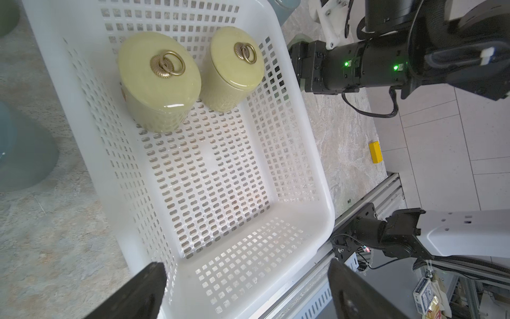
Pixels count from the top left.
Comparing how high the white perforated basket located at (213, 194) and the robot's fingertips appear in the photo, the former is higher.
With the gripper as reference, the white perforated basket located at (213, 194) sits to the left.
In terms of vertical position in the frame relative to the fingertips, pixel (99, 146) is further up.
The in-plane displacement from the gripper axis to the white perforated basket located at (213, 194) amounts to 59 mm to the left and 86 mm down.
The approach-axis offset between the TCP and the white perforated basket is 180 mm.
